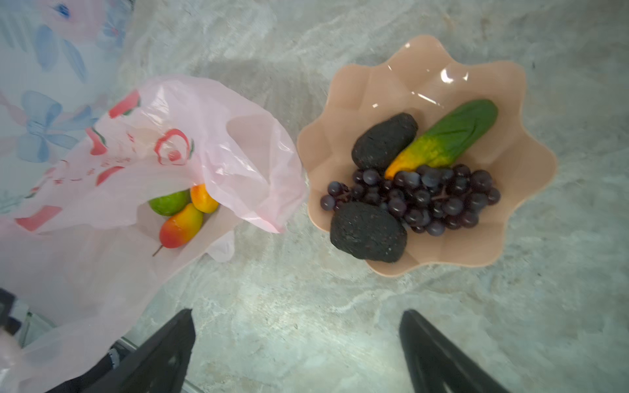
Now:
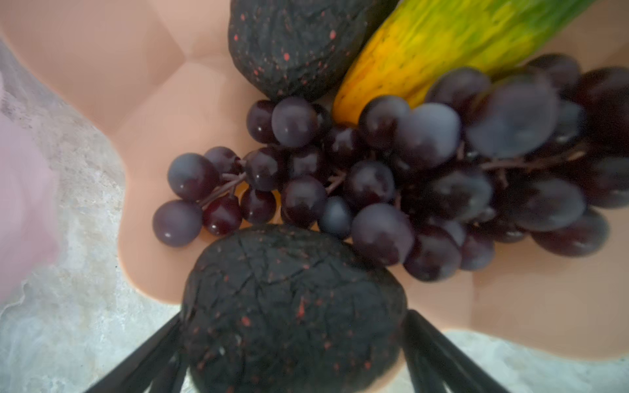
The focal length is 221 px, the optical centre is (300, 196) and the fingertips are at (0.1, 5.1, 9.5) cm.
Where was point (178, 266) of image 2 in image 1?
[326, 218]
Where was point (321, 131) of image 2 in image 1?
[380, 180]
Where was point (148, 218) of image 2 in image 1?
[318, 200]
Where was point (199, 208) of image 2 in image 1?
[335, 199]
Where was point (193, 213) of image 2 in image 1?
[333, 200]
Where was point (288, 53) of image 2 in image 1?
[372, 156]
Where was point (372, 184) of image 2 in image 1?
[396, 195]
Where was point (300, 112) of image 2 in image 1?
[373, 172]
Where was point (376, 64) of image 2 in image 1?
[400, 161]
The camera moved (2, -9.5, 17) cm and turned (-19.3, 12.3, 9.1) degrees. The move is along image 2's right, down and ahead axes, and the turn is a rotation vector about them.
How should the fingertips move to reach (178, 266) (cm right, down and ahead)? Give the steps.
Match in image 1: (326, 218)
Lens distortion: small
With the camera's turn undone = (326, 218) rotated by (19.3, -12.3, -9.1) degrees = (275, 142)
Parallax in y = 142 - 266 = -124 px
Pixels from centre = 142 - 196 = -54 px
Depth = (focal length * move down - pixels from centre * move ahead) / parallax = (221 * (-9.5) - (-54) * 17) / (-124) = (-2099.5 - (-918)) / (-124) = -1181.5 / (-124) = 9.5 cm
Right of the camera: about -5.3 cm
Down from the camera: about 2.8 cm
From the fingertips = (right, down, depth) - fingertips = (-5.3, 2.8, 9.5) - (0.1, 5.1, 9.5) = (-5.4, -2.3, 0.0) cm
Would closing now pinch that exact spot? no
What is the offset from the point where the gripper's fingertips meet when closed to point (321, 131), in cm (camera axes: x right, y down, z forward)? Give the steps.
Match in image 1: (380, 180)
Lens distortion: small
With the camera's turn undone = (380, 180) rotated by (19.3, -12.3, -9.1) degrees = (324, 94)
Parallax in y = 94 - 131 = -37 px
Pixels from centre = 94 - 196 = -102 px
Depth = (focal length * move down - pixels from centre * move ahead) / parallax = (221 * (-9.5) - (-102) * 17) / (-37) = (-2099.5 - (-1734)) / (-37) = -365.5 / (-37) = 9.9 cm
Right of the camera = (x - centre x) * depth / focal length = (321 - 300) * 9.9 / 221 = 0.9 cm
Down from the camera = (y - centre y) * depth / focal length = (131 - 196) * 9.9 / 221 = -2.9 cm
From the fingertips = (right, down, depth) - fingertips = (0.9, -2.9, 9.9) - (0.1, 5.1, 9.5) = (0.8, -8.0, 0.4) cm
Would closing now pinch that exact spot? no
